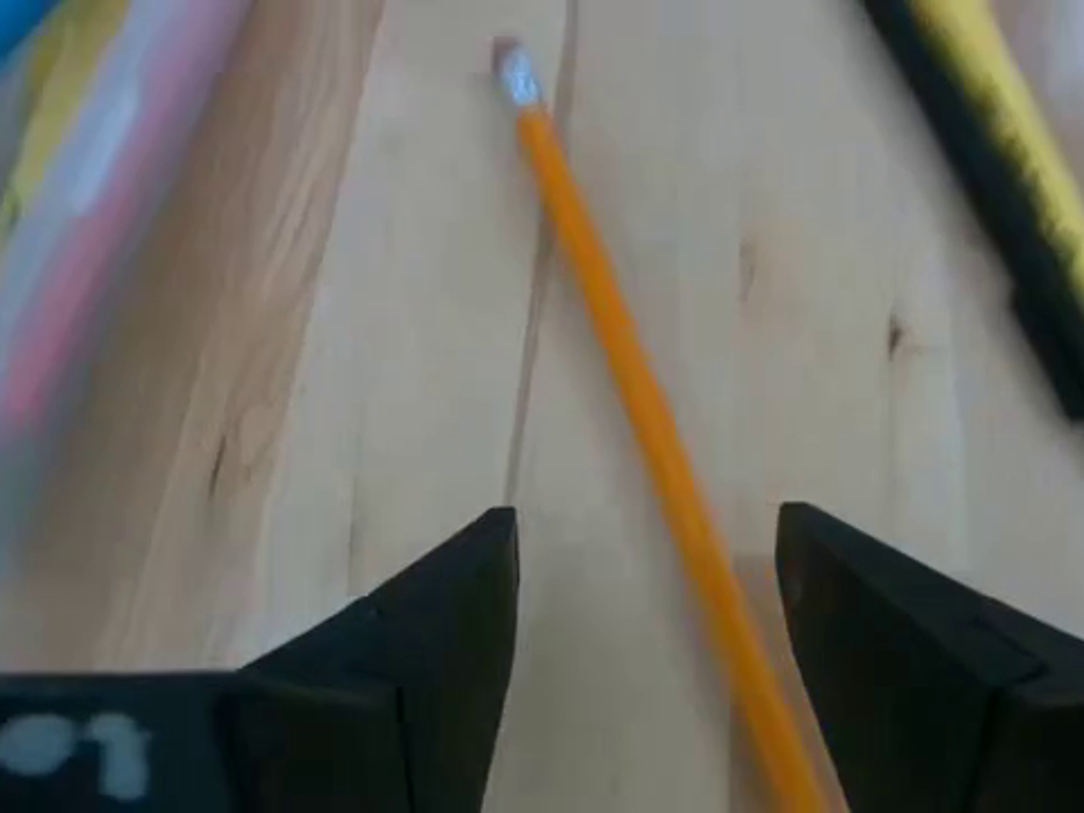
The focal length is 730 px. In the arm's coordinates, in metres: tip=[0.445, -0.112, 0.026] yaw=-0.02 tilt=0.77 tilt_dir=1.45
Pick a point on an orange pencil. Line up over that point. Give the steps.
Orange pencil: pixel (683, 504)
Going straight down, the gripper lands at: (631, 579)
Offset right in the picture ≈ 0.010 m
Offset up in the picture ≈ 0.013 m
Picture right, in the arm's axes = (cos(yaw), sin(yaw)) = (cos(-0.02), sin(-0.02)) = (1.000, -0.020)
Picture up, in the arm's axes = (-sin(yaw), cos(yaw)) = (0.020, 1.000)
Move = offset right * picture right + offset up * picture up = 0.010 * (1.000, -0.020) + 0.013 * (0.020, 1.000) = (0.010, 0.013) m
New position = tip + move = (0.445, -0.112) + (0.010, 0.013) = (0.455, -0.099) m
Length of the move = sqrt(0.010^2 + 0.013^2) = 0.016 m
Lined up already (within 0.02 m)? 0.016 < 0.02, so yes
